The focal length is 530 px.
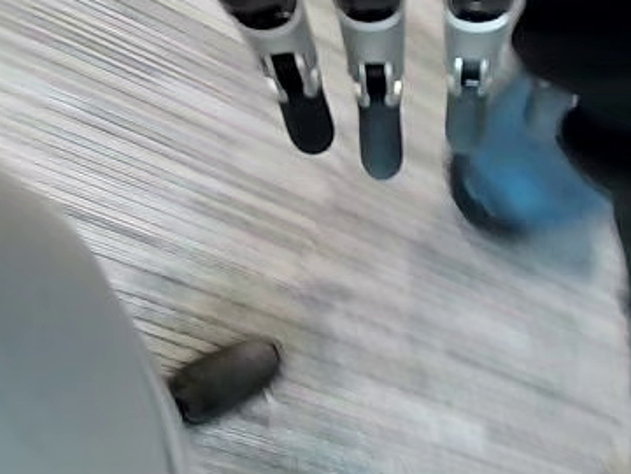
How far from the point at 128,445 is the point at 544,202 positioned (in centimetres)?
49.6

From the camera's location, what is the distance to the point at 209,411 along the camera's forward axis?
514 millimetres

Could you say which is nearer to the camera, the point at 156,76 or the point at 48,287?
the point at 48,287

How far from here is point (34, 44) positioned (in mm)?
589

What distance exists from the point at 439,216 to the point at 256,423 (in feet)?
1.01

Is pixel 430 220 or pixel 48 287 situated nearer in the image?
pixel 48 287

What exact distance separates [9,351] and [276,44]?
0.09 metres

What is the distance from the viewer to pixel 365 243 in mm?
609

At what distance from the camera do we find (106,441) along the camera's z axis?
0.13 metres

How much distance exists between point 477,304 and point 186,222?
0.34m

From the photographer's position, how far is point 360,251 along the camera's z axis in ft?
1.99

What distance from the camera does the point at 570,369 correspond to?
0.62 m

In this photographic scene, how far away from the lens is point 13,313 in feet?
0.38

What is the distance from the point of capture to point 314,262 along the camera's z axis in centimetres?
59.4

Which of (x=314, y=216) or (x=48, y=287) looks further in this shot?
(x=314, y=216)

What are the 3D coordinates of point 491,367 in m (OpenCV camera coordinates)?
(0.211, 0.158, 0.605)

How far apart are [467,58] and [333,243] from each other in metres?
0.46

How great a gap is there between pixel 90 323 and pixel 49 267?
0.049 feet

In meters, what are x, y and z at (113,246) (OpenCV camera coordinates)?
(-0.187, 0.011, 0.560)

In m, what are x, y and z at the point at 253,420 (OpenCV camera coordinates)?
(-0.060, 0.185, 0.550)

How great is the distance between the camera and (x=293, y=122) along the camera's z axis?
0.17m
